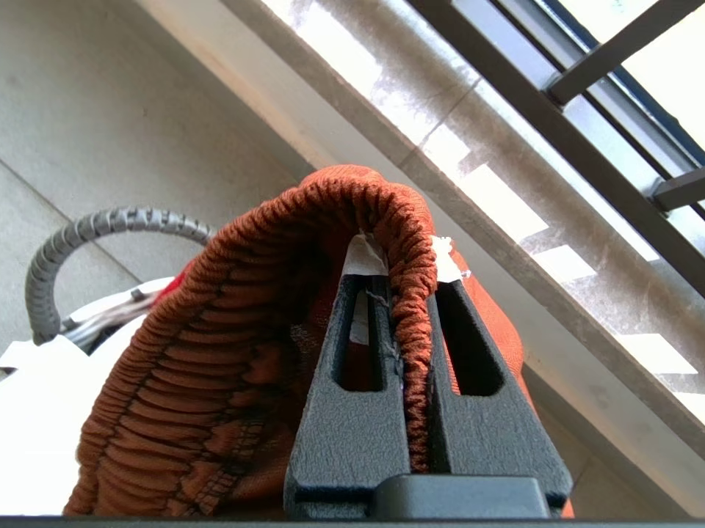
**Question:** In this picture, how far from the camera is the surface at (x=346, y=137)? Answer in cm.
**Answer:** Roughly 49.1 cm

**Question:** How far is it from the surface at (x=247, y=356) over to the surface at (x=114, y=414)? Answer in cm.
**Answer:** Roughly 4.2 cm

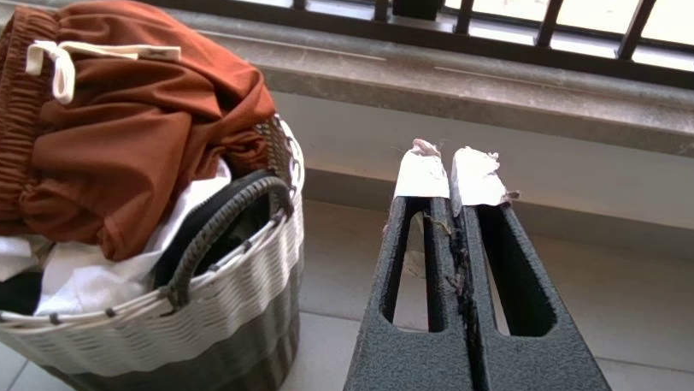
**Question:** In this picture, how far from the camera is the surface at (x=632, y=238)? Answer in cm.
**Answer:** Roughly 96.0 cm

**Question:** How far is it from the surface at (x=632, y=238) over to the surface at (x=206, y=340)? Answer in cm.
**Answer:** Roughly 77.3 cm

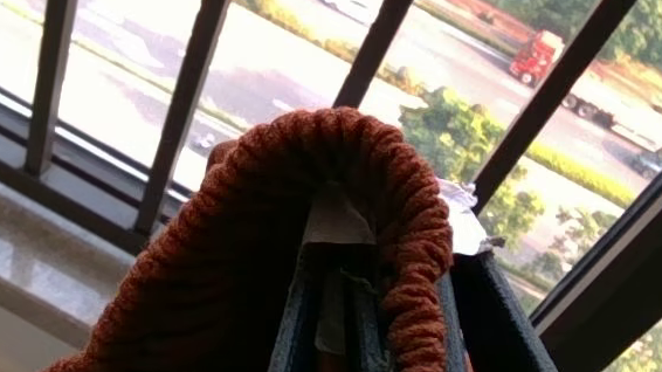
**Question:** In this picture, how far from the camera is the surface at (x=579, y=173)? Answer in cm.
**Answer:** Roughly 67.3 cm

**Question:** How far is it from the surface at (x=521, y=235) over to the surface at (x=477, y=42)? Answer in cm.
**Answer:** Roughly 20.8 cm

